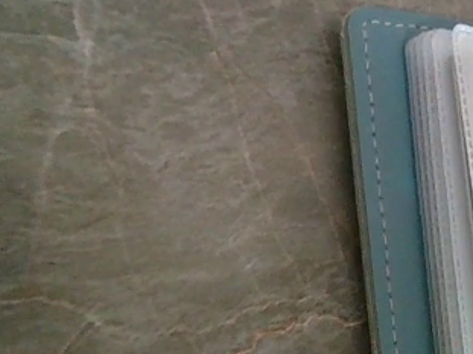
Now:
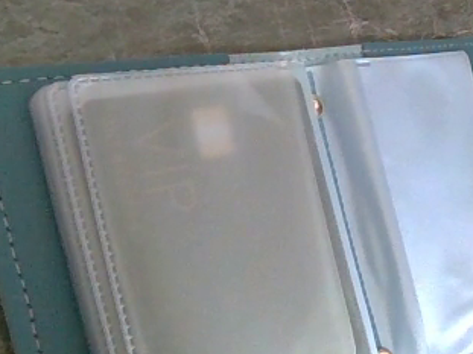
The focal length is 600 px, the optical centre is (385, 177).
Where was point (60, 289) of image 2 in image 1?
[408, 236]
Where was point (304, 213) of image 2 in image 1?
out of view
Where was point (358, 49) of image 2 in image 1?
out of view
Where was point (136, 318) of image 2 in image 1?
out of view
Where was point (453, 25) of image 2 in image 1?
out of view
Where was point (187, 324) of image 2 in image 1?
out of view
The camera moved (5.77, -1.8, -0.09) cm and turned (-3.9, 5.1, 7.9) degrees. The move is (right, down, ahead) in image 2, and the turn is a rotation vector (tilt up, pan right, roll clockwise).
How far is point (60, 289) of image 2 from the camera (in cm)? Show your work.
Same point in image 1: (408, 236)
Lens distortion: small
Without the rotation = (408, 236) rotated by (3.9, -5.1, -7.9) degrees = (360, 195)
Parallax in x = 360 − 60 = 300 px
Pixels from centre = 360 − 385 = -25 px
Depth = (focal length × move right − pixels from centre × move ahead) ÷ parallax = (600 × 5.77 − (-25) × (-0.09)) ÷ 300 = (3462 − 2.25) ÷ 300 = 3459.75 ÷ 300 = 11.5 cm
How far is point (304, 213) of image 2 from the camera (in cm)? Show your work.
Same point in image 1: out of view, so can't triangulate
Depth ≈ 14.5 cm
